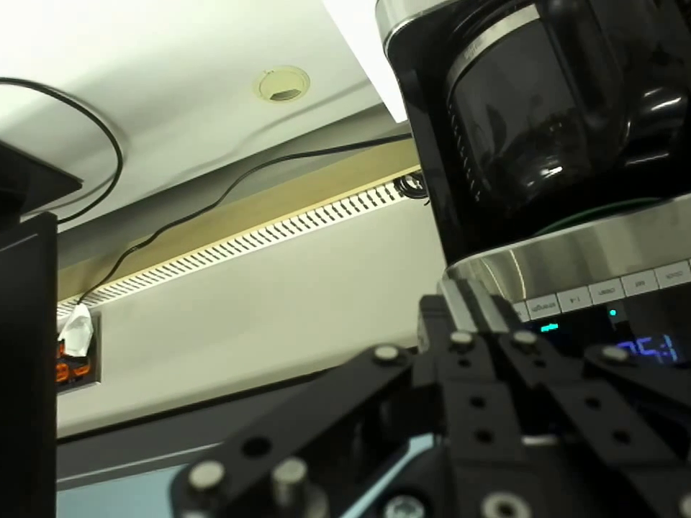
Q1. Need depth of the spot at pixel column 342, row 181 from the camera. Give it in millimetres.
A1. Somewhere near 702 mm.

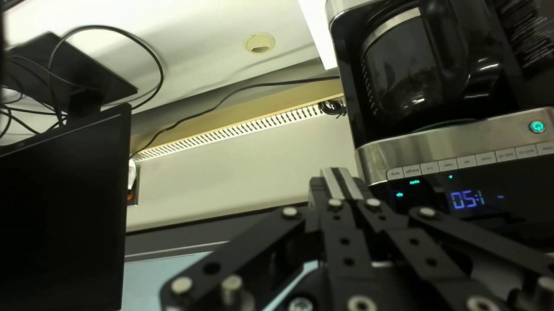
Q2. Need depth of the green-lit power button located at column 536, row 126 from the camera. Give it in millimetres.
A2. Somewhere near 287 mm.

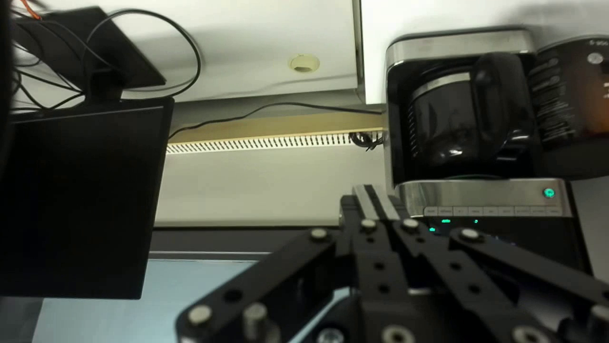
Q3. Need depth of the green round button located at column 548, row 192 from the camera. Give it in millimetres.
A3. Somewhere near 390 mm.

